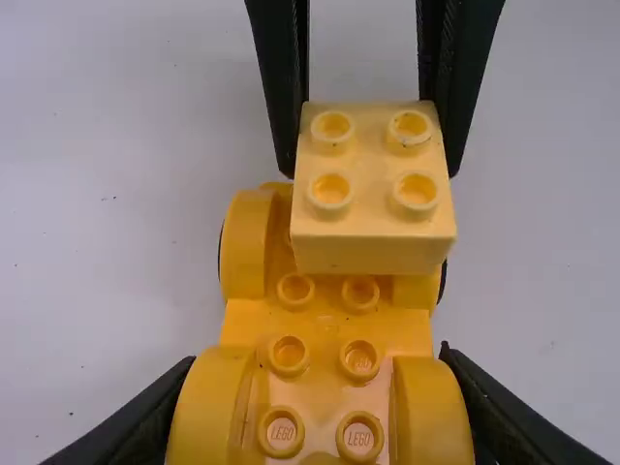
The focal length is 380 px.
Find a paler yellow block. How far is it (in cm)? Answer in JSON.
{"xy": [373, 213], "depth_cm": 7.3}
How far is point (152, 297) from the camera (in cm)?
11.9
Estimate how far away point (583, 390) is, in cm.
10.4
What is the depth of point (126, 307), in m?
0.117
